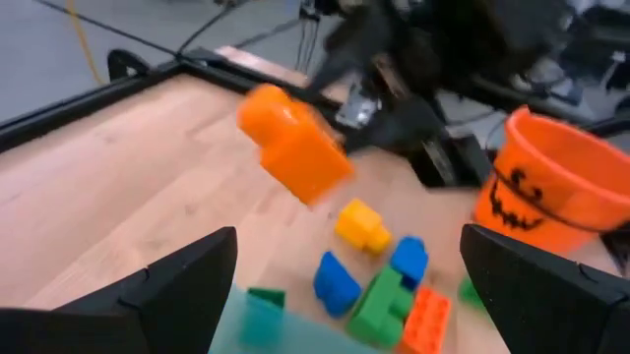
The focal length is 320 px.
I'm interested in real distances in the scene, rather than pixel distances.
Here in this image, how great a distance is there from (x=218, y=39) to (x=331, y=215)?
3.033 m

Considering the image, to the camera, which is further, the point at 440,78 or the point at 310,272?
the point at 310,272

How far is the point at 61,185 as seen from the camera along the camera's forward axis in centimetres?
31.4

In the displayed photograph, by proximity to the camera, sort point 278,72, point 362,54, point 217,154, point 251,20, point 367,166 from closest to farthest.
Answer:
point 362,54 < point 217,154 < point 367,166 < point 278,72 < point 251,20

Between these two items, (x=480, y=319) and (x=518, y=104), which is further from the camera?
(x=518, y=104)

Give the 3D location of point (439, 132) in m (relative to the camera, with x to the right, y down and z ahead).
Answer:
(0.073, -0.029, 0.190)

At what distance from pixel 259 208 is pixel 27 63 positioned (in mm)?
2531

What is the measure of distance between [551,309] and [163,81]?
1.862 feet

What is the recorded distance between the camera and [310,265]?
0.314m

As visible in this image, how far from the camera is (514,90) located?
2.292 ft

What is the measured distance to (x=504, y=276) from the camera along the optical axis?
0.085 meters

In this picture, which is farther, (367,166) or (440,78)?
(367,166)

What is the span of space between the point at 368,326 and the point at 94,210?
273mm

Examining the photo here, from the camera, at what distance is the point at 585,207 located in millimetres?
306

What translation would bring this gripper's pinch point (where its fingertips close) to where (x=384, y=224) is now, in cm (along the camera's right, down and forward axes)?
(7.0, 3.4, 27.4)

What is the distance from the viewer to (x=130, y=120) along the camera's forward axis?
1.370 ft

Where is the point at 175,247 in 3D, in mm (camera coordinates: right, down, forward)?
(-131, 62, 293)

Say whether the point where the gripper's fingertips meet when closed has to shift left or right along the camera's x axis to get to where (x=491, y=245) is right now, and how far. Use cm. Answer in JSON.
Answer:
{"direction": "right", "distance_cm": 3.9}

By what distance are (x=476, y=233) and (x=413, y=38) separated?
141 mm

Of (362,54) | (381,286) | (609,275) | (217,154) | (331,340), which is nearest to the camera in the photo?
(609,275)

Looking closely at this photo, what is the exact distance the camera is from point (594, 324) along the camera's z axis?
0.061 m

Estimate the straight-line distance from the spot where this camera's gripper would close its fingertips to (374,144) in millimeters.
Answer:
94

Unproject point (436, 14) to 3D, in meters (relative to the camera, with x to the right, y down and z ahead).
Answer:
(0.076, -0.106, 0.201)

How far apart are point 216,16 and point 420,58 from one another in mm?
3822

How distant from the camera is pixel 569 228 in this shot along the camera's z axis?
329mm

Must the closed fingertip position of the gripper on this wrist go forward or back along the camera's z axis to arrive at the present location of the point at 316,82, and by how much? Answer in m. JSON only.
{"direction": "forward", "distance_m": 0.072}

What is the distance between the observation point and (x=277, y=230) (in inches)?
13.26
